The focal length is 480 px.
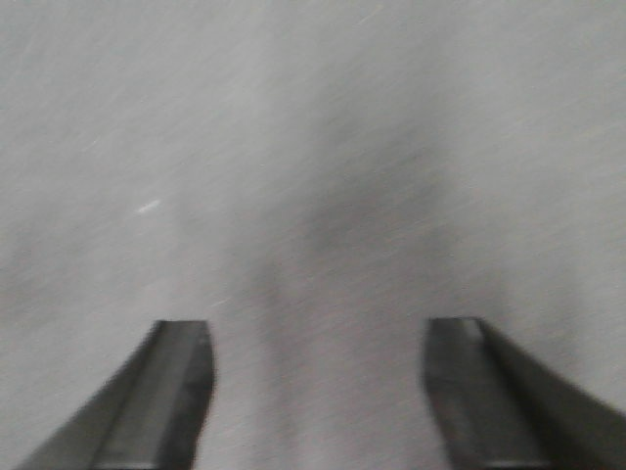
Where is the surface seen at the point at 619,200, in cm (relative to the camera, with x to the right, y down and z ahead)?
(12.3, -0.8, 19.5)

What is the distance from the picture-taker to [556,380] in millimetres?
89

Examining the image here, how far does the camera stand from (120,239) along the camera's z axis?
217mm

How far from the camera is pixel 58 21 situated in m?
0.234

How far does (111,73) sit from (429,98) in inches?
5.79

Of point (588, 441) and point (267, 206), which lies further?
point (267, 206)

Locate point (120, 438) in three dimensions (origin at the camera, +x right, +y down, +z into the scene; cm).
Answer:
(-3.1, 3.5, 7.8)

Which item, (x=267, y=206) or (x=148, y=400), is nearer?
(x=148, y=400)

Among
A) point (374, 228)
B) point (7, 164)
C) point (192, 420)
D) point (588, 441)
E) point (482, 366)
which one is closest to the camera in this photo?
point (588, 441)

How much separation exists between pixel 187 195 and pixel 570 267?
16.3 centimetres

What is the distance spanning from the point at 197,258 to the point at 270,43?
103mm

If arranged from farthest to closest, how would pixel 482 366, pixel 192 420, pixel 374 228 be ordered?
pixel 374 228 → pixel 192 420 → pixel 482 366

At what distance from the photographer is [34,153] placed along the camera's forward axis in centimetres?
22.6

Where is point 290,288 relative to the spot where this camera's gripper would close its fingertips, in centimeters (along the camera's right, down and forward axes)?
(-0.9, 0.0, 8.6)

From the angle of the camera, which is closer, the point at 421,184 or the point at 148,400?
the point at 148,400

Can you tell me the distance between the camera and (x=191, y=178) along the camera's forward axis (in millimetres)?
218

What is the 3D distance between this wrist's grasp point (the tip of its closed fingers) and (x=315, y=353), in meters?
0.085

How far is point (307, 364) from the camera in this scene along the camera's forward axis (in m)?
0.201

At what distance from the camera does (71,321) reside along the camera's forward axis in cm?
21.4

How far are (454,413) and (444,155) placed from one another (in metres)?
0.117

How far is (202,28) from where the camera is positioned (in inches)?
8.92

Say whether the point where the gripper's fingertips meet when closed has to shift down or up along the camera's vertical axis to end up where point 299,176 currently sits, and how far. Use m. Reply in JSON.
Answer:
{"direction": "up", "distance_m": 0.049}

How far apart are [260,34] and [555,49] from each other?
12.8 cm

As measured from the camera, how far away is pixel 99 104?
0.744 ft

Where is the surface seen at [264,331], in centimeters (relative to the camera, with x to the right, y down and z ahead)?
(-2.0, 4.8, 20.5)

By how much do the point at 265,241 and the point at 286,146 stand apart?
0.142 feet

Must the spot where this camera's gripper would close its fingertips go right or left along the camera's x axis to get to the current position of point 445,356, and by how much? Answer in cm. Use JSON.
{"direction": "right", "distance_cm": 3.3}
